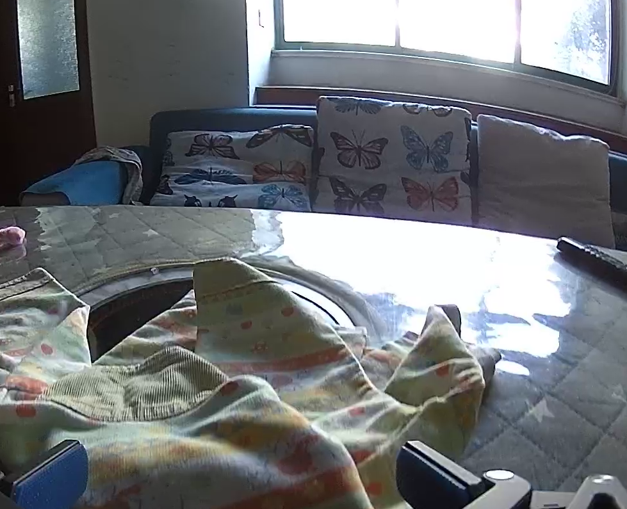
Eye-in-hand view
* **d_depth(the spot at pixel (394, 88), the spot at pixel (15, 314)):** 2.12 m.
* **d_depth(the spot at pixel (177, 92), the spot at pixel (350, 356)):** 1.72 m.
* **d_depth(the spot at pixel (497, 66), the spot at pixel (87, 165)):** 0.82 m.
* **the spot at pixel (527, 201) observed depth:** 1.72 m.
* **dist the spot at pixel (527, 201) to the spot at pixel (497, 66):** 1.18 m.
